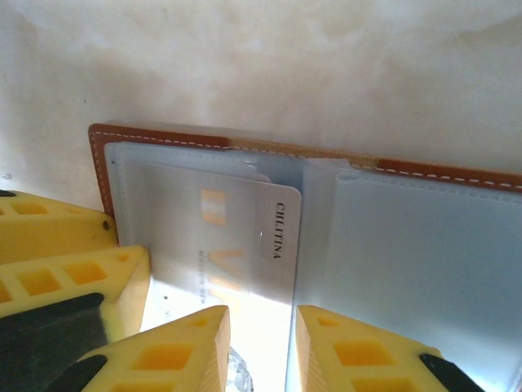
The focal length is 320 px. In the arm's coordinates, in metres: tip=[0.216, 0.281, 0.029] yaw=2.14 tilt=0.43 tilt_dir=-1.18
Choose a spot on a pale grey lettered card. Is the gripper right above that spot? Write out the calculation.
Pale grey lettered card: at (236, 237)
Where the gripper would land: (276, 300)
Offset right in the image ~ -0.014 m
Offset up in the image ~ 0.019 m
Image right, in the arm's axes = (cos(yaw), sin(yaw)) = (cos(2.14), sin(2.14)) = (-0.539, 0.842)
Image up, in the arm's axes = (-sin(yaw), cos(yaw)) = (-0.842, -0.539)
Move = offset right * image right + offset up * image up = -0.014 * (-0.539, 0.842) + 0.019 * (-0.842, -0.539) = (-0.008, -0.022) m
Target = tip + move = (0.216, 0.281) + (-0.008, -0.022) = (0.208, 0.259) m
Distance to move = sqrt((-0.008)**2 + (-0.022)**2) = 0.023 m
Lined up (within 0.02 m)? 0.023 >= 0.02, so no
